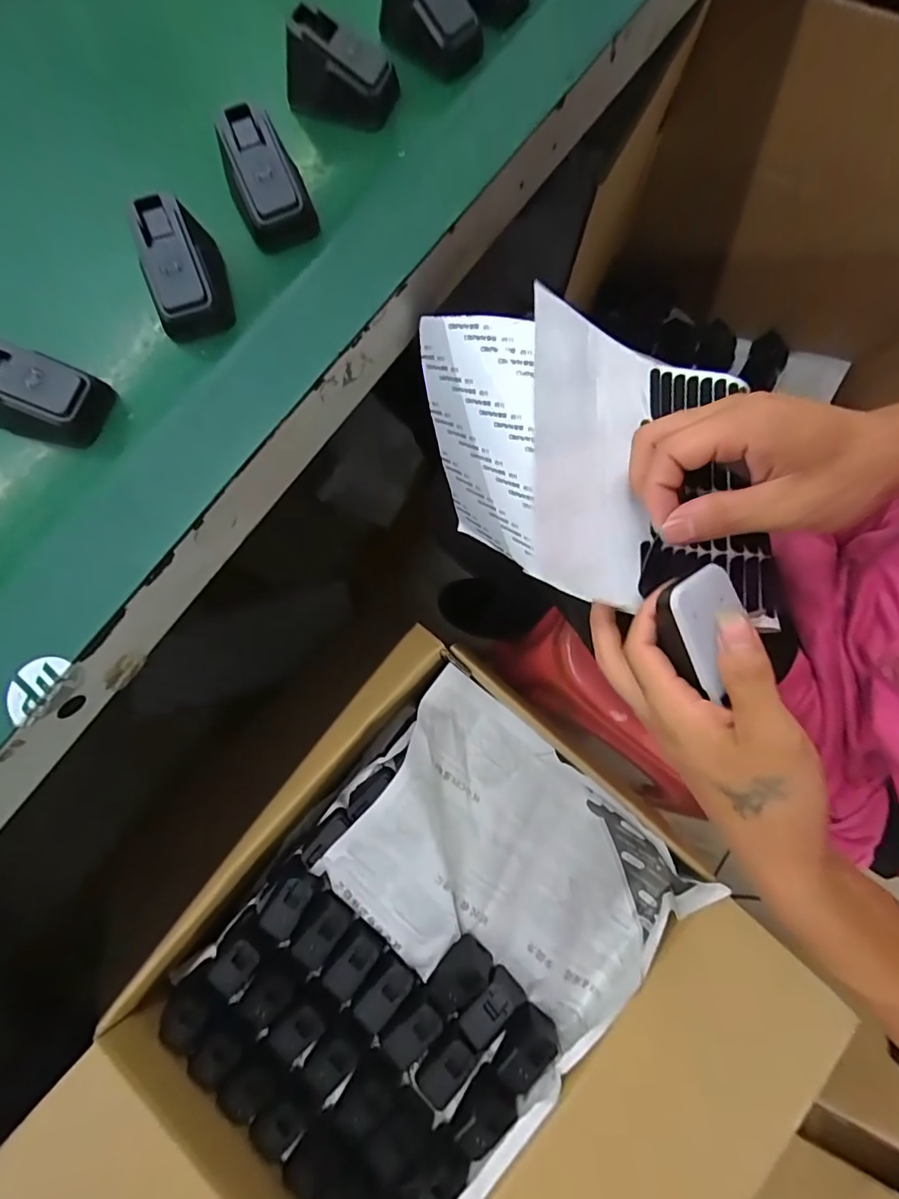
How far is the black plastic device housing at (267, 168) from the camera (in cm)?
31.8
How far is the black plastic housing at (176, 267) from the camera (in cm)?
30.0
